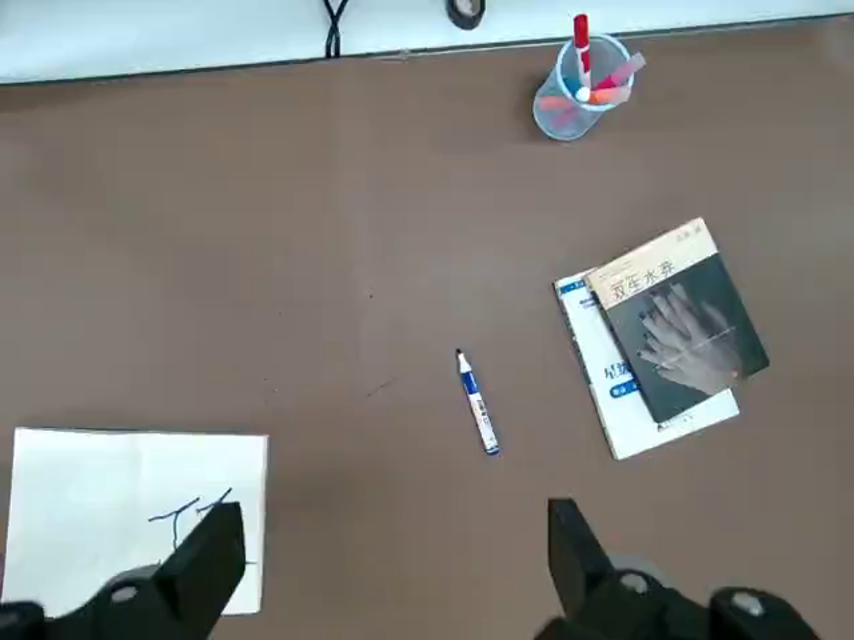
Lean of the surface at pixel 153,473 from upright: 89 degrees
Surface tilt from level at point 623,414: 2 degrees
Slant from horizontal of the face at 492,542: 0 degrees
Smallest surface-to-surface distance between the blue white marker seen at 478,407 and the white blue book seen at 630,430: 130 millimeters
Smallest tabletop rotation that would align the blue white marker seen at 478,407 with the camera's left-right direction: 72 degrees
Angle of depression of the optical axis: 85 degrees
